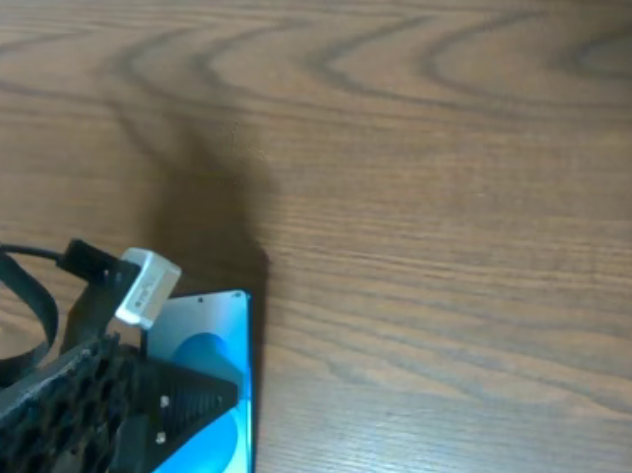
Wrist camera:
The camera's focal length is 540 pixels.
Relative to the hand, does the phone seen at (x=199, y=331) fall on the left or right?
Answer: Left
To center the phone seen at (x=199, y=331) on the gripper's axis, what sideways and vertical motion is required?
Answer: 4.6 inches left; 7.1 inches down
